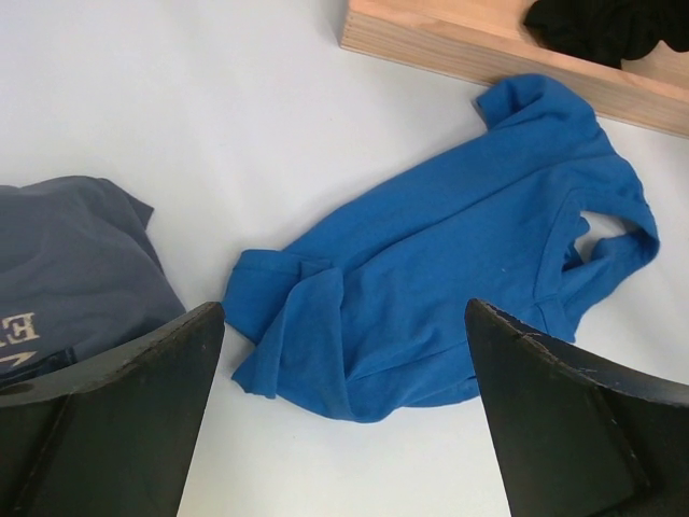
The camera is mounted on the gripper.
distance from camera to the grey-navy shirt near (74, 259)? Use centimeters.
28.4 cm.
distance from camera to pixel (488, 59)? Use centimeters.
42.4 cm.
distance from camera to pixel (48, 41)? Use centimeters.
38.6 cm.
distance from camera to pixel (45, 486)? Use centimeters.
6.5 cm.
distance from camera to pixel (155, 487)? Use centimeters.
9.7 cm.
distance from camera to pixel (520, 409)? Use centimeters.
10.3 cm.
